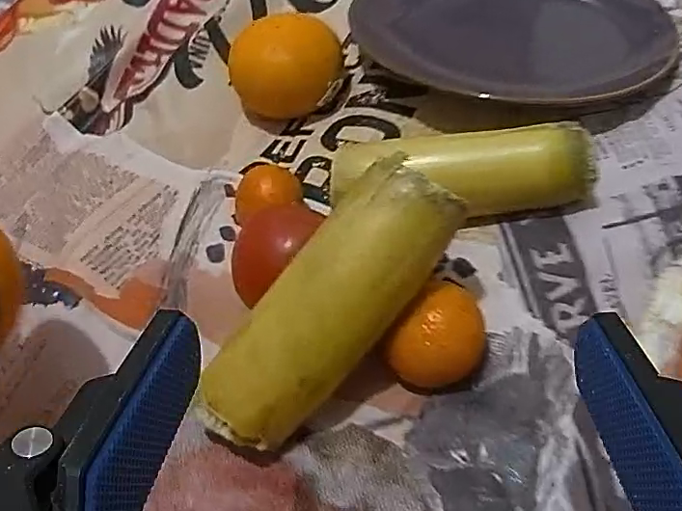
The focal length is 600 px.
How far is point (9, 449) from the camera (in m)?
0.066
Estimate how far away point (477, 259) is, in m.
0.237
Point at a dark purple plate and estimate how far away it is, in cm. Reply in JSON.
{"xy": [543, 31], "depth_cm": 33.9}
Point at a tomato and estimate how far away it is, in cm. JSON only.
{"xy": [269, 240], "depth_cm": 21.6}
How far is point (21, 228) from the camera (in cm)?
28.7
